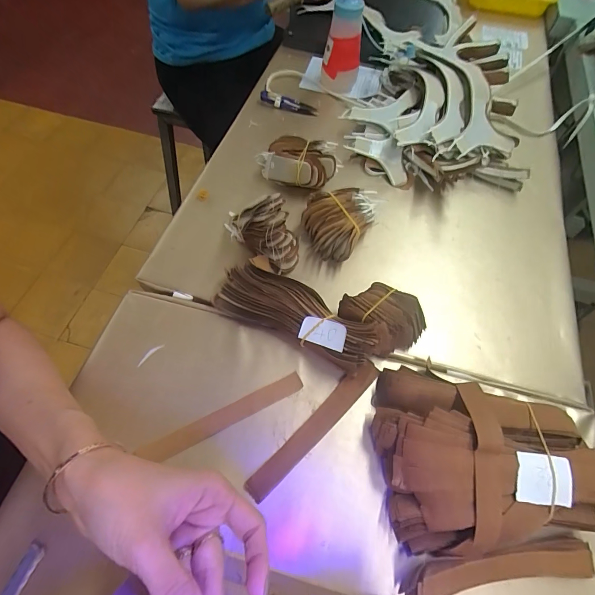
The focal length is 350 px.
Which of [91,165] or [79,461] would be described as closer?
[79,461]

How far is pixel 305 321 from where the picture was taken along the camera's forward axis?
361 millimetres

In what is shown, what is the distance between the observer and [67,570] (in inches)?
11.15

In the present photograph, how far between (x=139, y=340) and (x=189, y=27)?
620mm

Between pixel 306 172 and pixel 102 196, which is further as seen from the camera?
pixel 102 196

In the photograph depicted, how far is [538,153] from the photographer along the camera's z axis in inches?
21.14

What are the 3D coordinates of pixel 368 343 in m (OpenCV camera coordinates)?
(0.068, 0.045, 0.337)

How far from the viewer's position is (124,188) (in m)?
1.326

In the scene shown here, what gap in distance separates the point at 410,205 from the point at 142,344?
1.295 ft

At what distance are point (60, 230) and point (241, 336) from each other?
4.255 feet

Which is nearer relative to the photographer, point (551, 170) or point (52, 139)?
point (551, 170)

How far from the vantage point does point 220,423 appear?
342mm

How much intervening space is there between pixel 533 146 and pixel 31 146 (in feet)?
5.775

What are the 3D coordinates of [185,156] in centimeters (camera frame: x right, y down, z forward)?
(-41.6, -52.2, 130.3)

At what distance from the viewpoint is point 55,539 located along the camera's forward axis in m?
0.292

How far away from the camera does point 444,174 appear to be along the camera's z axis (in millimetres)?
483

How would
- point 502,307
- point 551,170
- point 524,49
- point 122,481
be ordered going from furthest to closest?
point 524,49 > point 551,170 > point 502,307 > point 122,481

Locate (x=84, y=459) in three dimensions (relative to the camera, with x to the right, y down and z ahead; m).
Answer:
(-0.134, 0.102, 0.220)

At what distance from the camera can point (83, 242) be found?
1281mm

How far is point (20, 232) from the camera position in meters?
1.351

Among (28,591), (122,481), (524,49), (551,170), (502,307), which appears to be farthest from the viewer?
(524,49)

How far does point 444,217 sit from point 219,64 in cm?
50.9

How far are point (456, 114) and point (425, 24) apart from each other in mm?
273
